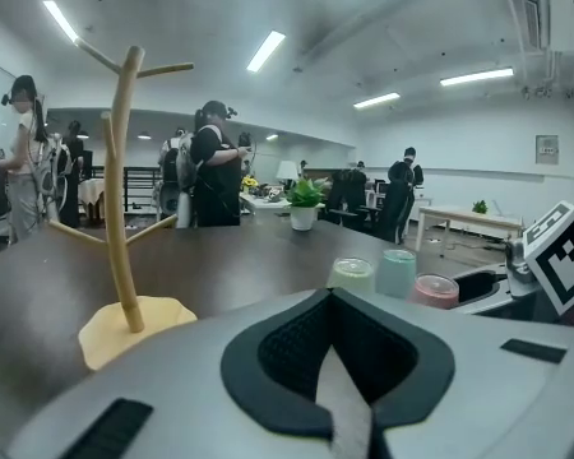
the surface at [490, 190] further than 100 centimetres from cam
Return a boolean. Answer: True
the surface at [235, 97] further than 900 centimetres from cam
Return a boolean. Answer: False
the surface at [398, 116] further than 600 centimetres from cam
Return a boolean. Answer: False
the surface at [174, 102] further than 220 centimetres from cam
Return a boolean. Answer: True
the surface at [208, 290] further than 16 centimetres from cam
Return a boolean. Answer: True
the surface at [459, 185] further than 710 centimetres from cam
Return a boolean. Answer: False
